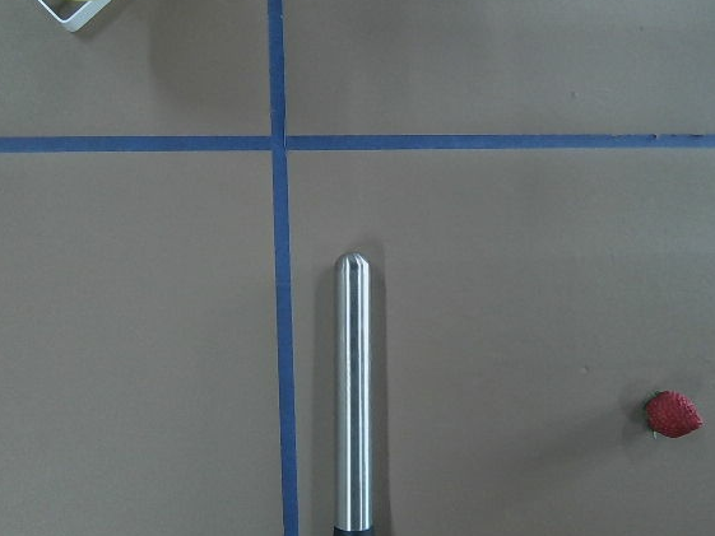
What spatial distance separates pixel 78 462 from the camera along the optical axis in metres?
0.369

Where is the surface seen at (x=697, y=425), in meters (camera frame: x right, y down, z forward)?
(0.223, 0.104, 0.387)

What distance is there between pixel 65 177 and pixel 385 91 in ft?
0.696

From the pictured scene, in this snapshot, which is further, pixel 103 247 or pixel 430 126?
pixel 430 126

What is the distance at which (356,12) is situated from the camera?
1.297ft

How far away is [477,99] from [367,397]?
0.213 metres

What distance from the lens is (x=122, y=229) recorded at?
0.376 metres

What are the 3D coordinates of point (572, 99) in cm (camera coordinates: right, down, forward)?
(14.9, -11.7, 41.1)

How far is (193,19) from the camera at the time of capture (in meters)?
0.383

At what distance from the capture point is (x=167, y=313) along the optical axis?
377mm

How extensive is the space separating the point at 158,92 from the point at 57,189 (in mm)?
88

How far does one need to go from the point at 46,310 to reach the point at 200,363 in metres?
0.100

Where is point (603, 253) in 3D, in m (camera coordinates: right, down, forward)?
(0.171, -0.010, 0.411)

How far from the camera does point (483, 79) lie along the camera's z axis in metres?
0.404

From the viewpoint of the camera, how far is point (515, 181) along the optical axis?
40.5 centimetres

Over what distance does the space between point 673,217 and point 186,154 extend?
336 millimetres

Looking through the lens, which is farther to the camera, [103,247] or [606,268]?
[606,268]

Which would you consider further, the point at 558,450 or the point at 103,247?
the point at 558,450

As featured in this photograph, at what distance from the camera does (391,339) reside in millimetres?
393

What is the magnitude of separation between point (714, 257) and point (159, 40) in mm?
407

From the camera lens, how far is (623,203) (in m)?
0.413
